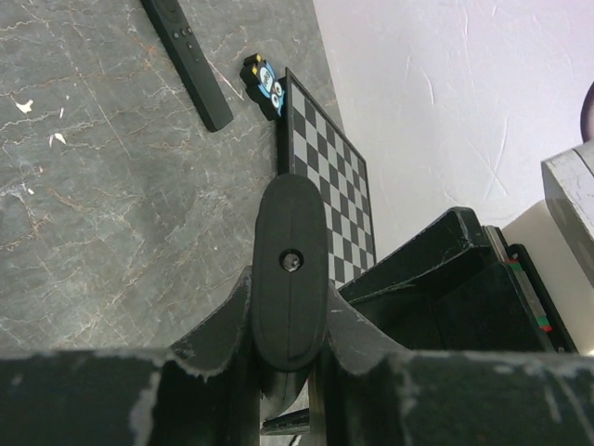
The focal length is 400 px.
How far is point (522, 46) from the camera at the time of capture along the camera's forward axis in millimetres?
658

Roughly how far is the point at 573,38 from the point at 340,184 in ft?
1.414

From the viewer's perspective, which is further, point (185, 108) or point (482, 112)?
point (482, 112)

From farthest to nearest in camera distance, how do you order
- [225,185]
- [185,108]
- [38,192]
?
[225,185] > [185,108] > [38,192]

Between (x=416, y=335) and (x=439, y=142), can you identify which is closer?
(x=416, y=335)

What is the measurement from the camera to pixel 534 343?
148mm

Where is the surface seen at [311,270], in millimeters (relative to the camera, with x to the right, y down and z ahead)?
(3, 9, 77)

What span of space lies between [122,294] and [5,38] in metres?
0.171

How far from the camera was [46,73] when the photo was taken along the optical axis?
25.1cm

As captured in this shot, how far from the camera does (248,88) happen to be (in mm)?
465

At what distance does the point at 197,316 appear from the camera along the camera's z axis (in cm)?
33.1

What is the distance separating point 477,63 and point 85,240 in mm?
685

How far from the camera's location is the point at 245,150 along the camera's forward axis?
44.3 cm

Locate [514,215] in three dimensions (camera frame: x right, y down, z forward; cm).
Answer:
(38.6, -1.4, 71.3)

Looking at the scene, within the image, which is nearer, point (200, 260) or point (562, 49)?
point (200, 260)

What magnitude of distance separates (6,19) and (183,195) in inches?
6.47

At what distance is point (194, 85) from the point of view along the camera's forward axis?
0.367 m

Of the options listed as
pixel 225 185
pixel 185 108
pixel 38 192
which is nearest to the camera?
pixel 38 192

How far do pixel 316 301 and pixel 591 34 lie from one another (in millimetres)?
769

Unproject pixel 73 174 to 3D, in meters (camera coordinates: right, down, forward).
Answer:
(-0.145, -0.031, 0.256)

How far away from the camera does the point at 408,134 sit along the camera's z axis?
757 mm

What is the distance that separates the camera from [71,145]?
0.847 feet

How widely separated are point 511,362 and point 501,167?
761 millimetres
